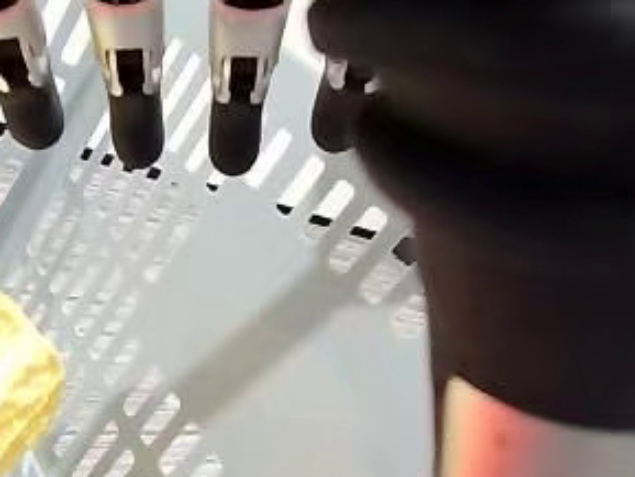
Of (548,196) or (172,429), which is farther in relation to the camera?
(172,429)

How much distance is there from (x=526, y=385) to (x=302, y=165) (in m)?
0.158

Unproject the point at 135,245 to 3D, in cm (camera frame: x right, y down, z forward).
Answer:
(-7.4, 0.2, 26.3)

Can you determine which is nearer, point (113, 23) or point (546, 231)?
point (546, 231)

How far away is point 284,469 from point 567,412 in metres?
0.147

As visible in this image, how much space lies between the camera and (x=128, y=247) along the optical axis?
0.866 ft

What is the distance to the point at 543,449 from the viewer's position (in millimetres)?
79

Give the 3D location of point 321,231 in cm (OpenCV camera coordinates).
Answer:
(0.1, -0.2, 21.8)

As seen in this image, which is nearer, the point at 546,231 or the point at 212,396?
the point at 546,231

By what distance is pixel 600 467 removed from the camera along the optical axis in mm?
79

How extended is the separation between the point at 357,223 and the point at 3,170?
0.586 feet

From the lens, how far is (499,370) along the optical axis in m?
0.077

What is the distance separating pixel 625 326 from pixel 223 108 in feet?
0.414

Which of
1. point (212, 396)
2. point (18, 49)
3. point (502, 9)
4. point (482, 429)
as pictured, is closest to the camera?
point (502, 9)

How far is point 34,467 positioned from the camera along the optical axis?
26.4 centimetres

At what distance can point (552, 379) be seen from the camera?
0.074 m

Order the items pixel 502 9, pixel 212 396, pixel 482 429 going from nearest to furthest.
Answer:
1. pixel 502 9
2. pixel 482 429
3. pixel 212 396

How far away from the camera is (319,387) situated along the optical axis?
0.207 m

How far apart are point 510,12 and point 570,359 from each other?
3.7cm

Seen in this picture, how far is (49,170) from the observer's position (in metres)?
0.293

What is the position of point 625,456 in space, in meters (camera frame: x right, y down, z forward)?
(0.034, 0.024, 0.078)

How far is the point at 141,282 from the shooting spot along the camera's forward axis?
257 mm
